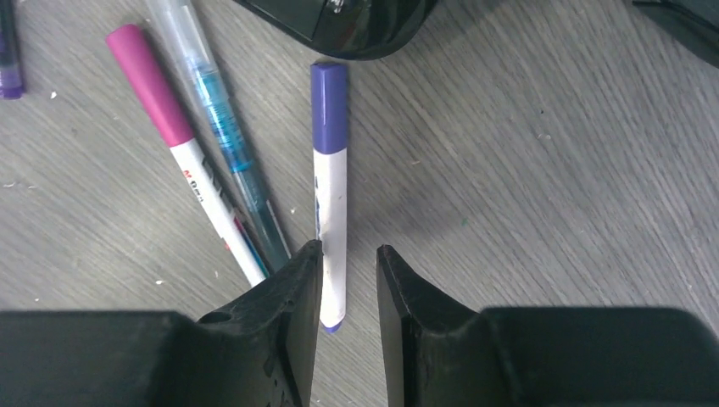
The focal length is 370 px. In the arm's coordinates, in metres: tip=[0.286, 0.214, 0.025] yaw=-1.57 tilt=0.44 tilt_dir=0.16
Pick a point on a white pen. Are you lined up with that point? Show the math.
White pen: pixel (328, 74)
Where the gripper would land: (349, 241)
Offset right in the image ≈ -0.006 m
Offset up in the image ≈ 0.068 m
Image right, in the arm's axes = (cos(yaw), sin(yaw)) = (cos(-1.57), sin(-1.57)) = (0.001, -1.000)
Image up, in the arm's axes = (-sin(yaw), cos(yaw)) = (1.000, 0.001)
Move = offset right × image right + offset up × image up = -0.006 × (0.001, -1.000) + 0.068 × (1.000, 0.001) = (0.068, 0.006) m
Target = tip + move = (0.286, 0.214) + (0.068, 0.006) = (0.354, 0.220) m
Length of the move = √(0.068² + 0.006²) = 0.068 m
Lined up (within 0.02 m)? 0.068 ≥ 0.02, so no
